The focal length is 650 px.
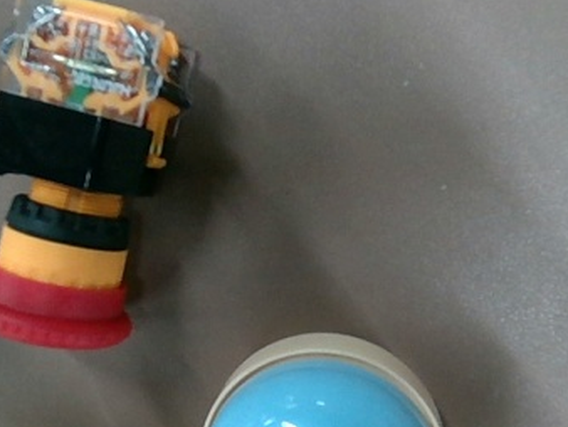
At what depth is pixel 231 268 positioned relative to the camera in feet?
0.561

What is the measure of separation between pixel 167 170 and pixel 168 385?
0.058 meters

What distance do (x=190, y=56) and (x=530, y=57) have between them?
83 mm

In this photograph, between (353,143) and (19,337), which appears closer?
(19,337)

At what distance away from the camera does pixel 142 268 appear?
0.175m

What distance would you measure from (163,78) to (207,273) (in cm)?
5.2

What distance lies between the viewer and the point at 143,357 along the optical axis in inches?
6.96

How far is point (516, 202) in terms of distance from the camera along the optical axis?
15.9 centimetres

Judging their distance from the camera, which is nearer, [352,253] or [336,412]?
[336,412]

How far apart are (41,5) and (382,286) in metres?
0.102

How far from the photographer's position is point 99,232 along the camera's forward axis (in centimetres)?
15.0

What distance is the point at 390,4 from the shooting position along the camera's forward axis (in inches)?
6.28

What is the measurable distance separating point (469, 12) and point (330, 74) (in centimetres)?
3.6

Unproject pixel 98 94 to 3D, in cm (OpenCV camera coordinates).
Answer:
(-4.0, -2.5, 14.4)

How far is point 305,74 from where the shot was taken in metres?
0.164

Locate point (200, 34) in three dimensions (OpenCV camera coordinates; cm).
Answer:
(-2.1, -4.4, 16.7)

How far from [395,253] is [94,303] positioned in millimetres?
74

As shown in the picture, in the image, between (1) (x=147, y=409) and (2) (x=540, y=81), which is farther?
(1) (x=147, y=409)

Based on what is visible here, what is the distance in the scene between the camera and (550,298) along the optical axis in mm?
159

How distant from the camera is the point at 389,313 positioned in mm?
166

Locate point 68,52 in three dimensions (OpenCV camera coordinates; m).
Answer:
(-0.046, -0.034, 0.145)
